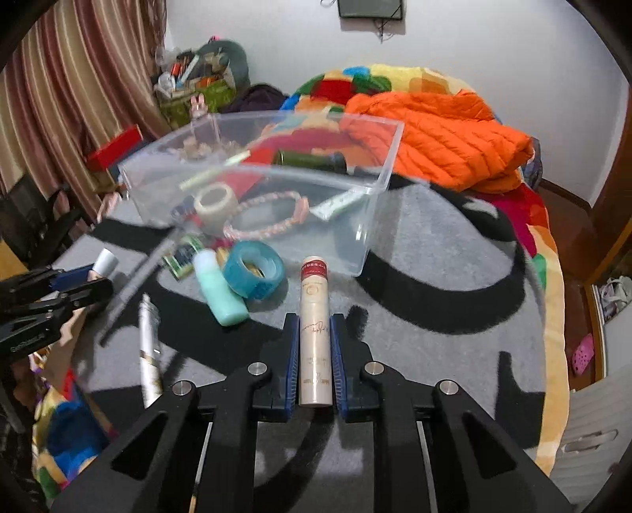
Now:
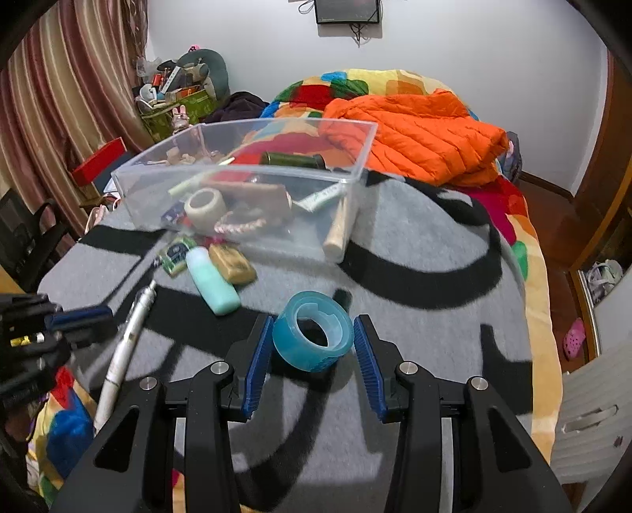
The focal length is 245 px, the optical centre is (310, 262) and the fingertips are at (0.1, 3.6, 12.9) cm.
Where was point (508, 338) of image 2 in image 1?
[525, 367]
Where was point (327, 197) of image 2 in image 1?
[344, 204]
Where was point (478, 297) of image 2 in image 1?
[499, 321]
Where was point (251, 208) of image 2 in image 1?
[264, 211]
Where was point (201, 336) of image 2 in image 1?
[204, 348]
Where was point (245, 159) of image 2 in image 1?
[261, 154]
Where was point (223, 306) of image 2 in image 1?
[229, 317]
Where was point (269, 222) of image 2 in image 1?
[282, 228]
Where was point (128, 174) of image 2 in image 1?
[136, 169]
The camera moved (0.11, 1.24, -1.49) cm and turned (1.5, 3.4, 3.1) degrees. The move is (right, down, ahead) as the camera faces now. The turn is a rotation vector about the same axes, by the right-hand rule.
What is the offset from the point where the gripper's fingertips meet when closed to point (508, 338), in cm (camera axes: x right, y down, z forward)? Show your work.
Same point in image 1: (525, 367)
Lens distortion: too large to triangulate
Estimated depth ≈ 13.1 cm
Right of the camera ≈ 14.8 cm
Down from the camera ≈ 5.7 cm
From the fingertips = (right, down, depth) - fingertips = (14.8, 5.7, 13.1) - (0.1, 3.6, 12.9) = (14.7, 2.1, 0.2) cm
Between the fingers? no
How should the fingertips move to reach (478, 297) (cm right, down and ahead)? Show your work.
Same point in image 1: (499, 321)
Lens distortion: too large to triangulate
Estimated depth ≈ 15.8 cm
Right of the camera ≈ 13.2 cm
Down from the camera ≈ 2.8 cm
From the fingertips = (right, down, depth) - fingertips = (13.2, 2.8, 15.8) - (0.1, 3.6, 12.9) = (13.1, -0.8, 2.9) cm
Between the fingers? no
